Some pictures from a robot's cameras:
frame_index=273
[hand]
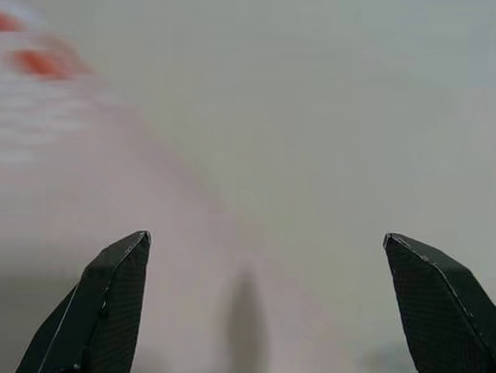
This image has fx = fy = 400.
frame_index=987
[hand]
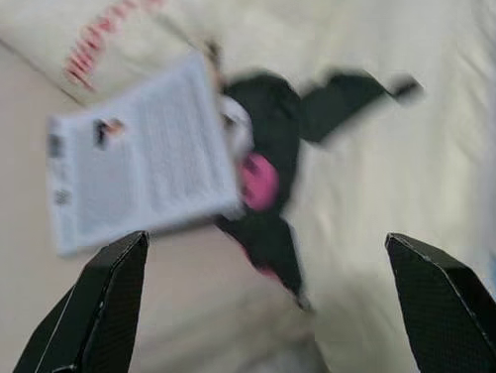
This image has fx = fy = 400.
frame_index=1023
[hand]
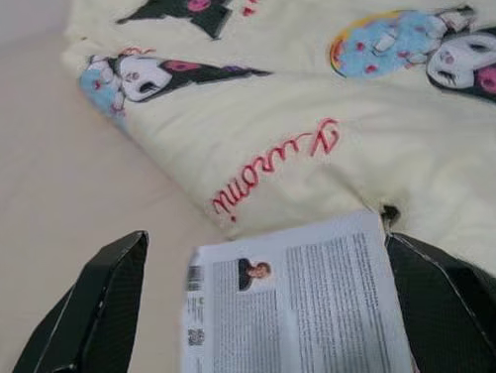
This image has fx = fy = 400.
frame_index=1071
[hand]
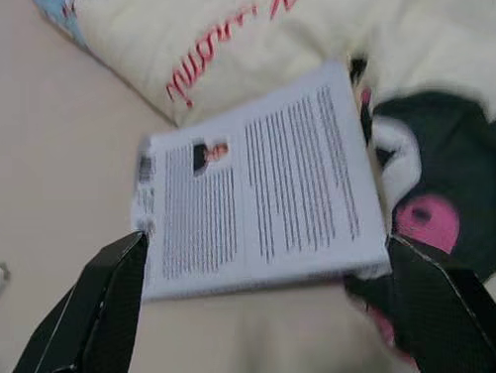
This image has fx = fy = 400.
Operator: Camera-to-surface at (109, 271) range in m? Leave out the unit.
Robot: 0.083
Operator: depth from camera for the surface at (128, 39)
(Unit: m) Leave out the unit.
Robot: 0.399
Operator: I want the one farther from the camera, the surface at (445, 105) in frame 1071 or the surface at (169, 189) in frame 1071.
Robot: surface at (169, 189) in frame 1071
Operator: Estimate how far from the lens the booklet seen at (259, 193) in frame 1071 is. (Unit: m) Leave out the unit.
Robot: 0.296
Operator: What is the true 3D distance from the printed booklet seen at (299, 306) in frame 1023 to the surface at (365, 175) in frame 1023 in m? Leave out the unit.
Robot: 0.122
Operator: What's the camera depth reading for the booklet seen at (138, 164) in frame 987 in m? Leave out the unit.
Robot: 0.378
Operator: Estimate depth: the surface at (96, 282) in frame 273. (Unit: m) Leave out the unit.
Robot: 0.080
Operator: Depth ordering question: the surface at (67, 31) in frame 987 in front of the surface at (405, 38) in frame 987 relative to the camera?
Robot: No.
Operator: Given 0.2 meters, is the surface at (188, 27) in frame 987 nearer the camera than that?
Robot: No.
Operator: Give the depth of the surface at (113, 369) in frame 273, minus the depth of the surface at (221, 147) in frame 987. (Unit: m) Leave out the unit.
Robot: -0.265
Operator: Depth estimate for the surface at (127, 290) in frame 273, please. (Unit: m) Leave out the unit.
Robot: 0.089
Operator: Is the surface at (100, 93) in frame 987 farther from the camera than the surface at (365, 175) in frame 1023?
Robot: Yes.
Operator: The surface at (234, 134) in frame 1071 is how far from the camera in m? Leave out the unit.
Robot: 0.328
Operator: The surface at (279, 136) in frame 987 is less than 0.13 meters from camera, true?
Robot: No.
